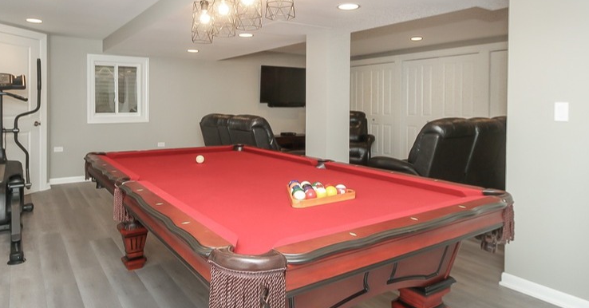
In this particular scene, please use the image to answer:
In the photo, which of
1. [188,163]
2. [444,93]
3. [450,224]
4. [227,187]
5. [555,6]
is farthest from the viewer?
[444,93]

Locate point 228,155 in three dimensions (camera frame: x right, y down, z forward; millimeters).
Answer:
(-574, 12, 3636)

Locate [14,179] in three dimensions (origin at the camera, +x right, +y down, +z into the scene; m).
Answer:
(-2.42, 0.22, 3.50)

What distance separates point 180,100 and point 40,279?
4801mm

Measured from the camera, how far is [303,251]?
3.69 feet

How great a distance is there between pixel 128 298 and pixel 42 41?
4397 millimetres

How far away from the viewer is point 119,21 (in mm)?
4778

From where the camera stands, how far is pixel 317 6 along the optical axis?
141 inches

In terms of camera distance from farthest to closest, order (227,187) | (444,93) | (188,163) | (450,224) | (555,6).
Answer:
1. (444,93)
2. (188,163)
3. (555,6)
4. (227,187)
5. (450,224)

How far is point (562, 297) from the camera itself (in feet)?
8.63

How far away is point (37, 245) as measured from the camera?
132 inches

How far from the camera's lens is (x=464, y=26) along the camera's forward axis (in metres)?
5.57

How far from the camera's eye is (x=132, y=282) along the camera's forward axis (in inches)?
107

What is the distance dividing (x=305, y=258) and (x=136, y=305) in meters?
1.72

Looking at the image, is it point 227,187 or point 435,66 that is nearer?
point 227,187

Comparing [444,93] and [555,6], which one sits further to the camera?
[444,93]

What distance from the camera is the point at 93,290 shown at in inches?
101

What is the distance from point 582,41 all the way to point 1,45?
5.53 m

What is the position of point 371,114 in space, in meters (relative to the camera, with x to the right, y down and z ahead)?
(1.48, -0.76, 8.47)

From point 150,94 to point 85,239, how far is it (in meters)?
3.71

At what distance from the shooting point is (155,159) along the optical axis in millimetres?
3358

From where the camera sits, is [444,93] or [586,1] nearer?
[586,1]

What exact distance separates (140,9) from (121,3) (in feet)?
0.87
